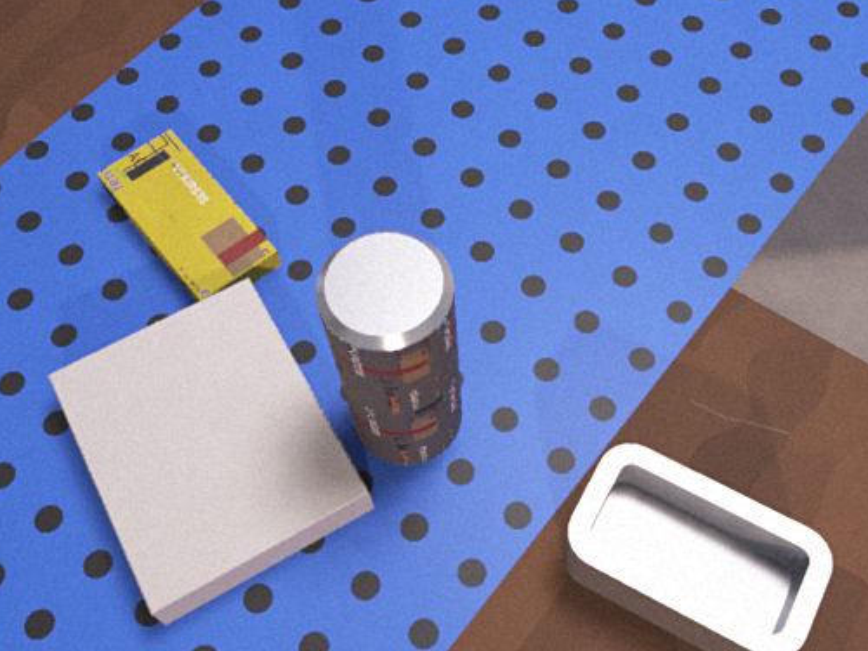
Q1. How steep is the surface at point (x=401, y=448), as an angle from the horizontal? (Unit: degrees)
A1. 90°

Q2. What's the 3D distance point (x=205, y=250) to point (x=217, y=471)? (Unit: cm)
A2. 12.6 cm

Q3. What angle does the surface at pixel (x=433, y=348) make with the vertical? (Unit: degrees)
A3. 0°

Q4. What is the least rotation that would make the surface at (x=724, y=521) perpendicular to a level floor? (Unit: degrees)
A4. 0°

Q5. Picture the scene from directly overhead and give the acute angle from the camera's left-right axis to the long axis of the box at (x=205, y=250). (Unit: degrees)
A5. 51°

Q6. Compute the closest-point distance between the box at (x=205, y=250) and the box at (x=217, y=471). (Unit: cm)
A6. 0.5 cm

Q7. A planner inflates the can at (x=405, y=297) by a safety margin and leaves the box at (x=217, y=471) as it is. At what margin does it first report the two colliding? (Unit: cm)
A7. 1.0 cm

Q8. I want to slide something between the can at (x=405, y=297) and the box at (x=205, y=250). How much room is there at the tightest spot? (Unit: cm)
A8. 8.6 cm

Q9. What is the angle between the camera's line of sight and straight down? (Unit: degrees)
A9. 28°

